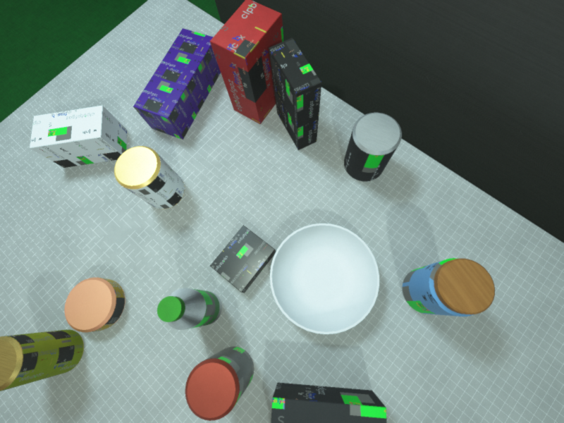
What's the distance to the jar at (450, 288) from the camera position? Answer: 36.1 centimeters.
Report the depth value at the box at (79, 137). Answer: 52.4 centimeters.
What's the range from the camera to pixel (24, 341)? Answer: 40.1 centimeters.
